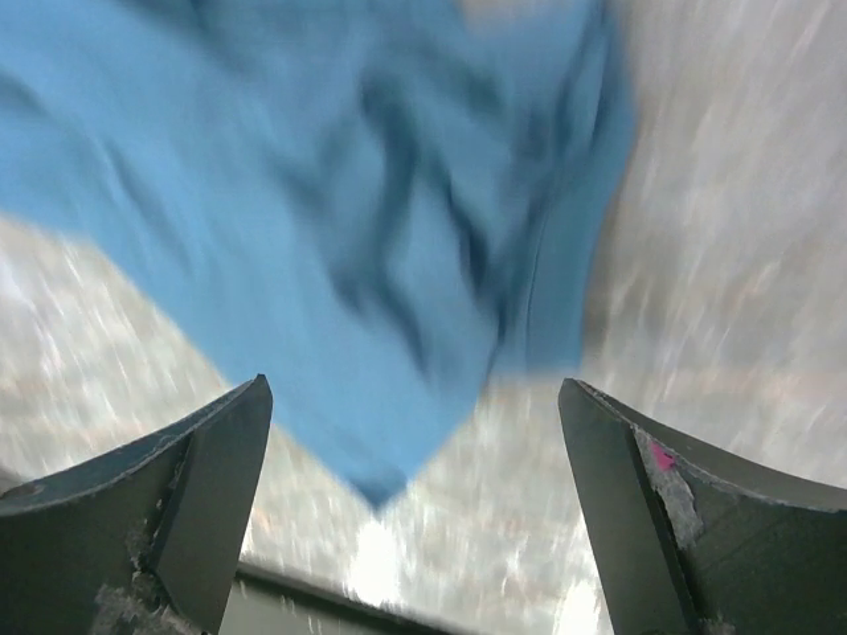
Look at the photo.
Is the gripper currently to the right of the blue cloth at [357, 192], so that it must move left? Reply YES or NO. YES
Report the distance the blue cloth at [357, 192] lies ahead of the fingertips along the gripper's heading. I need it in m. About 0.112 metres along the axis.
